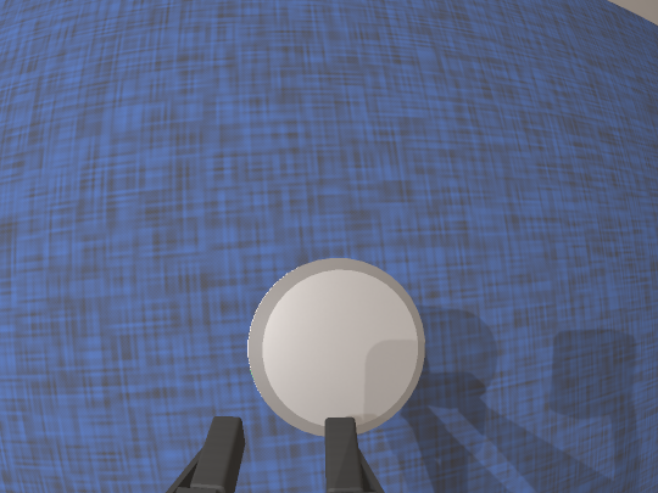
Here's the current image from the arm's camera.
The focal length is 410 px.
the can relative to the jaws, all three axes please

0.014 m right, 0.018 m up and 0.017 m forward to get there.

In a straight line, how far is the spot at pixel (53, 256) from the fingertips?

Something like 0.211 m.

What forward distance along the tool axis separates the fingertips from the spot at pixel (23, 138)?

Approx. 0.165 m.

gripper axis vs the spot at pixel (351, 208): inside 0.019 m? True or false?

False

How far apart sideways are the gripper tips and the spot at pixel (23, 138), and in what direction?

Roughly 0.200 m left for the spot at pixel (23, 138).

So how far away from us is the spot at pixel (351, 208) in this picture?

Its depth is about 0.258 m.

